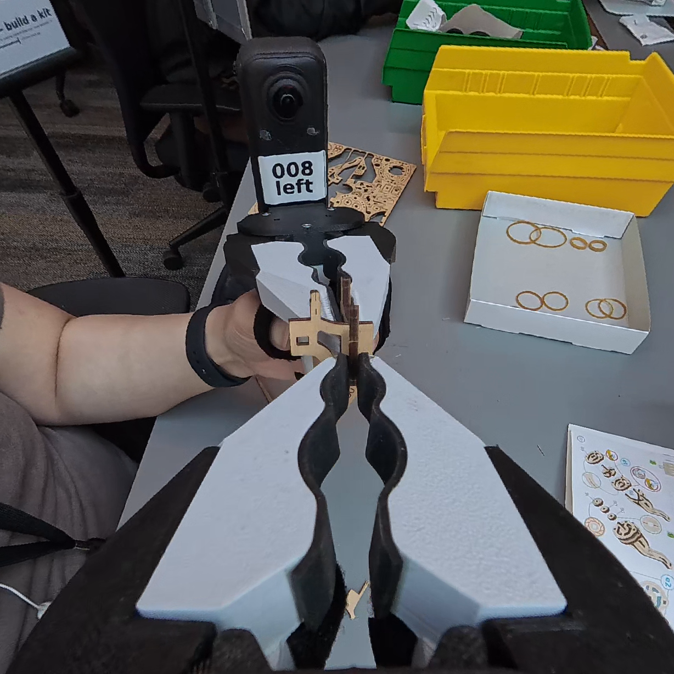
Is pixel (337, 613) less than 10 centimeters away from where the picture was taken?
No
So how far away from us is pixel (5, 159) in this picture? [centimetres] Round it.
206 centimeters
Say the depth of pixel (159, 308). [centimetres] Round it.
63 centimeters
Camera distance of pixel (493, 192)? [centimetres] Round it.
55 centimeters
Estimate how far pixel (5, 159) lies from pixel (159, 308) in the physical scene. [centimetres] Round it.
195 centimeters
